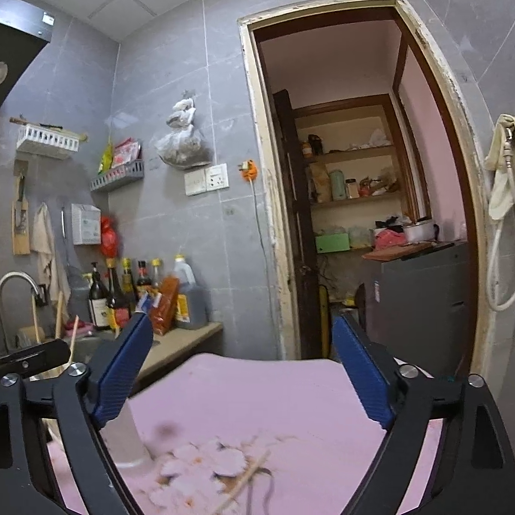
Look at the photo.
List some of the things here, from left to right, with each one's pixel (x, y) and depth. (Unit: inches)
- white plastic basket: [32, 139]; 25.3 in
- white plastic basket: [118, 176]; 37.2 in
- orange plastic packet: [161, 314]; 32.3 in
- large plastic jug: [191, 313]; 33.0 in
- wooden cutting board: [390, 253]; 43.2 in
- gray refrigerator: [417, 306]; 37.3 in

